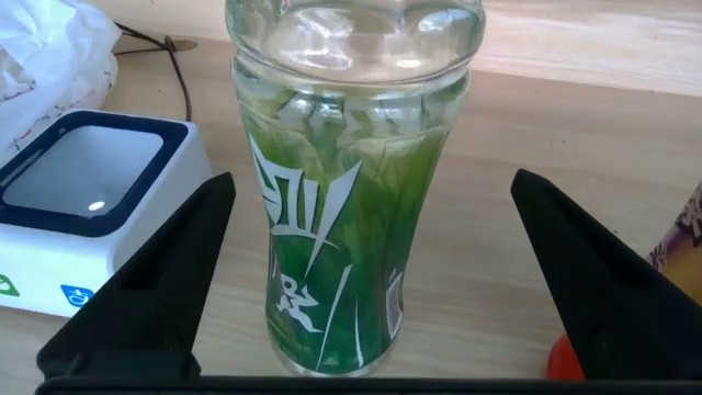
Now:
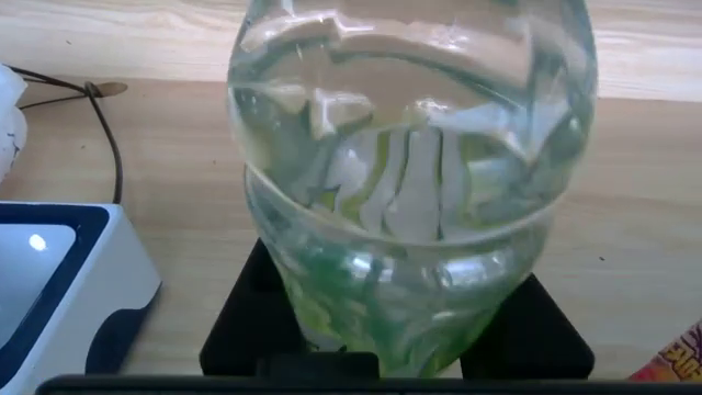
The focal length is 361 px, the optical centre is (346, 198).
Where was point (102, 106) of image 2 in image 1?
[177, 59]
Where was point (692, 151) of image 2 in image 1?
out of view
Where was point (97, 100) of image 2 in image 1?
[174, 53]
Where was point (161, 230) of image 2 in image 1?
[221, 162]
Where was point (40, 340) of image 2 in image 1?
[139, 205]
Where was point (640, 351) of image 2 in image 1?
hidden
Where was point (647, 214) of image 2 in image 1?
[675, 200]
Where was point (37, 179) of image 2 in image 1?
[124, 112]
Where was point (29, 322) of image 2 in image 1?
[131, 193]
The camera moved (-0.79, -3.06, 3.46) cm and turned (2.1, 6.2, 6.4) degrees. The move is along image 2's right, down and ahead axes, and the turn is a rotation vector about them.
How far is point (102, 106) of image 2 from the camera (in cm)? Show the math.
In image 1: (177, 59)
Lens distortion: small
Corrected for the turn = (177, 59) rotated by (-2.1, -6.2, -6.4) degrees = (114, 89)
Parallax in y = 89 − 106 = -17 px
Pixels from centre = 89 − 198 = -109 px
Depth = (focal length × move down − pixels from centre × move ahead) ÷ parallax = (361 × (-3.06) − (-109) × 3.46) ÷ (-17) = (-1104.66 − (-377.14)) ÷ (-17) = -727.52 ÷ (-17) = 42.8 cm
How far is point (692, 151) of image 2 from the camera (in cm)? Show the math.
In image 1: out of view, so can't triangulate
Depth by eye ≈ 39.2 cm
